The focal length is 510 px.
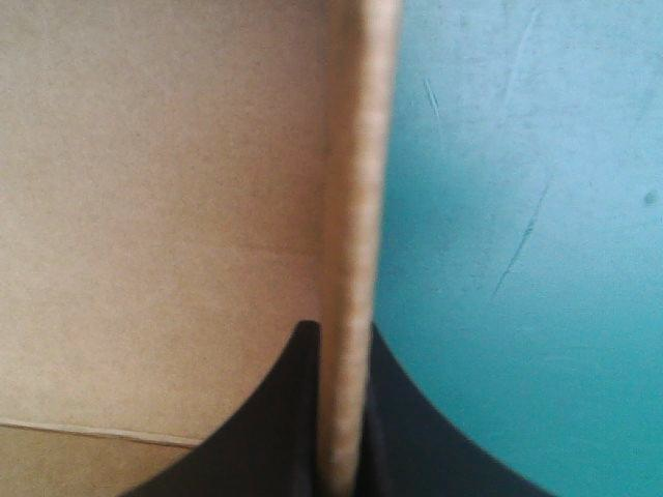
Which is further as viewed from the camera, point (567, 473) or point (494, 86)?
point (567, 473)

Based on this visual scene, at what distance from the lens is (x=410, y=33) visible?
152 millimetres

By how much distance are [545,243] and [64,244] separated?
0.161 meters

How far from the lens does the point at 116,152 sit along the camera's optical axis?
0.166 m

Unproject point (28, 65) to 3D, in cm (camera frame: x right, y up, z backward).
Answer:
(-9.3, 4.9, -16.0)

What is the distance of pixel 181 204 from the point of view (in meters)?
0.170

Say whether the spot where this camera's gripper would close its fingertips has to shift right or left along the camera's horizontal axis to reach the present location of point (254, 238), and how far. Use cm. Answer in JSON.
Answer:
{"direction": "left", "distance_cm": 2.7}

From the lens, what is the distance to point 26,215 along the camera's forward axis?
0.175 m

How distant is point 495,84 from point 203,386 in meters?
0.143

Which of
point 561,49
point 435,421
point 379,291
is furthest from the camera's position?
point 379,291

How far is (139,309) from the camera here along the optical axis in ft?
0.595

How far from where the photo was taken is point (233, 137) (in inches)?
6.39

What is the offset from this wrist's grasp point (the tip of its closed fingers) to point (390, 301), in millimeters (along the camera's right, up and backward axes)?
(20, 5, -56)

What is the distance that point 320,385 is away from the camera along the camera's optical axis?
0.301ft

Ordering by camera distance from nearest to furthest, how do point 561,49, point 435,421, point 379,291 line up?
point 435,421, point 561,49, point 379,291

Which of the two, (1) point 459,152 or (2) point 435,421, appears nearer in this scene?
(2) point 435,421

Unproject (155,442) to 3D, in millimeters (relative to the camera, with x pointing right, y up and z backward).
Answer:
(-66, -83, -196)

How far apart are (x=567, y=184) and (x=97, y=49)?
15.1cm

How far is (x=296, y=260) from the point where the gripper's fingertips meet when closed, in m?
0.055

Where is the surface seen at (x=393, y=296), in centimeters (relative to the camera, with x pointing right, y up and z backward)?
(2.2, -2.5, -17.8)

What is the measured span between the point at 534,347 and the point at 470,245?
4.4cm

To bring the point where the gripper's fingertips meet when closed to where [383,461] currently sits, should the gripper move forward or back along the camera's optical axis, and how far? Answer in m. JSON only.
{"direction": "back", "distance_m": 0.055}

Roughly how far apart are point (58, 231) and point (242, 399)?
3.43 inches

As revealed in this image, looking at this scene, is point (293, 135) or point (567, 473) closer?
point (293, 135)

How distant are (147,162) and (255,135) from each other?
3.7 cm

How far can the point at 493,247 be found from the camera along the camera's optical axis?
17.0 cm

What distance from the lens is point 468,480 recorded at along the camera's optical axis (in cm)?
6.3
